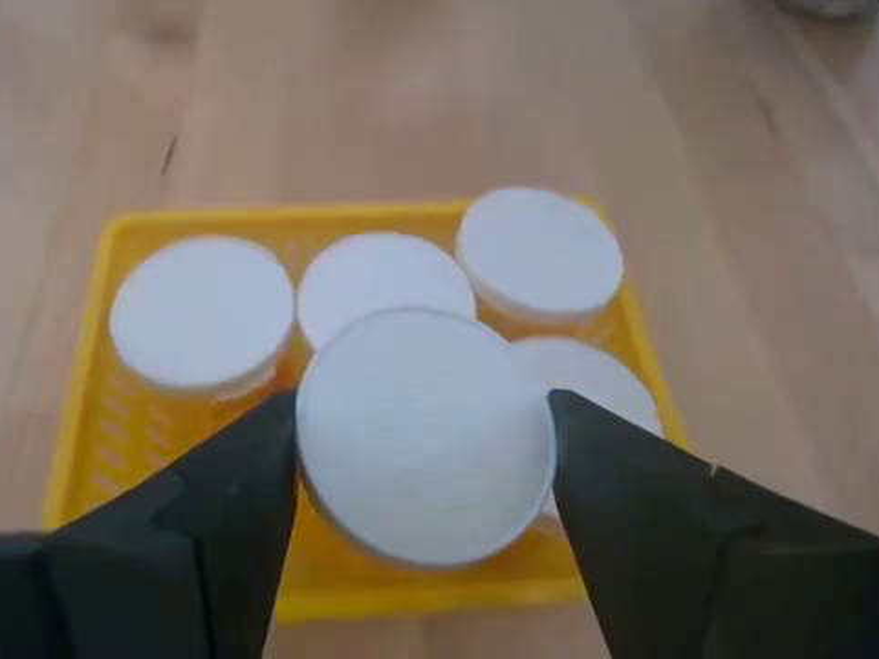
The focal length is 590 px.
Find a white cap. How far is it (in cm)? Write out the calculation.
Position in the image: (383, 271)
Endpoints: (298, 299), (458, 267)
Size in the image = sqrt((458 - 298)^2 + (299 - 267)^2) = 163 px
Physical size ≈ 4.1 cm
Depth = focal length * physical size / size in the image = 590 * 4.1 / 163 = 14.8 cm
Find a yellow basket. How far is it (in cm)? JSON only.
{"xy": [121, 440], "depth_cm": 14.7}
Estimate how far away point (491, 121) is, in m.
0.27
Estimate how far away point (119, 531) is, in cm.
5.9
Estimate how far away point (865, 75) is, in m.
0.29
